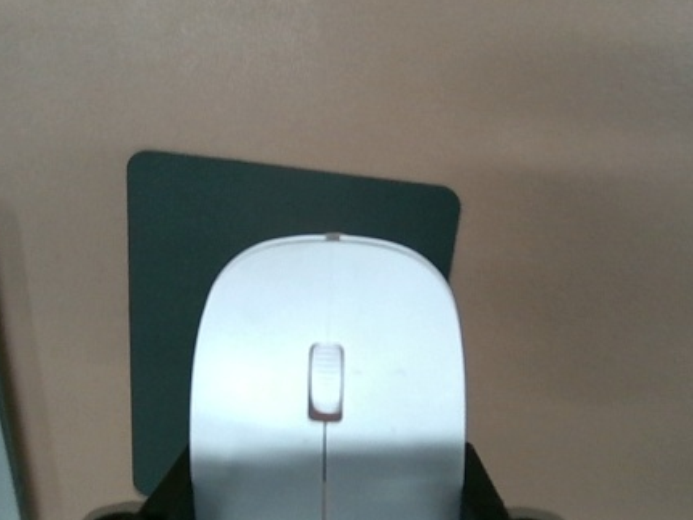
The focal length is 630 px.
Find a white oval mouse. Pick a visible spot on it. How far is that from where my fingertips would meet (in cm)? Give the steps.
Where the fingertips would meet: pixel (331, 490), depth ≈ 16.4 cm
White oval mouse: pixel (327, 393), depth ≈ 12.5 cm
Forward = object depth − fingertip depth = 12.5 − 16.4 = -3.9 cm
Right of the fingertips ≈ 0.2 cm
Down from the fingertips ≈ -3.4 cm
Distance = √(forward² + right² + down²) = √((-3.9)² + 0.2² + (-3.4)²) = 5.2 cm
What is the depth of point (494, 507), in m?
0.127
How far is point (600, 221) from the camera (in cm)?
29.4
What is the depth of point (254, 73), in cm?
28.4
